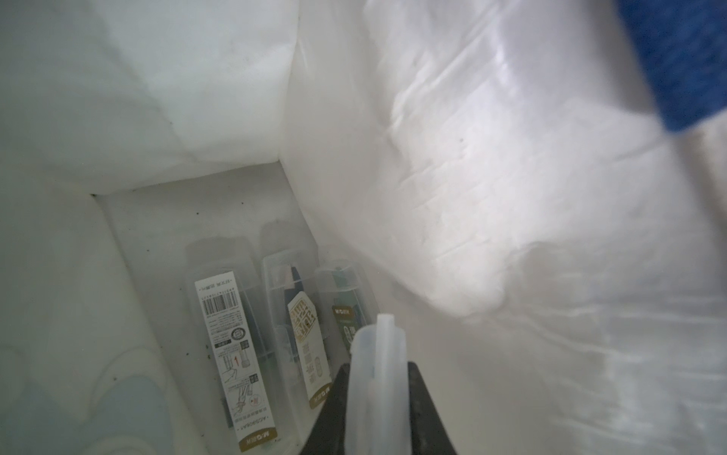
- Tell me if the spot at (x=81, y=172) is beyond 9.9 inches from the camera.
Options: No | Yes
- No
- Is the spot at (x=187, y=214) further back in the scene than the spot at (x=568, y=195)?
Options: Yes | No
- Yes
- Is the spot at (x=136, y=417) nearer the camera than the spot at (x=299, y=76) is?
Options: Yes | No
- No
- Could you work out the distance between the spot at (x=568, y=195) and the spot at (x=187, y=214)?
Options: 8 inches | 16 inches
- 8 inches
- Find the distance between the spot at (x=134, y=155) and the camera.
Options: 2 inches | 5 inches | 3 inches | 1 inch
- 5 inches
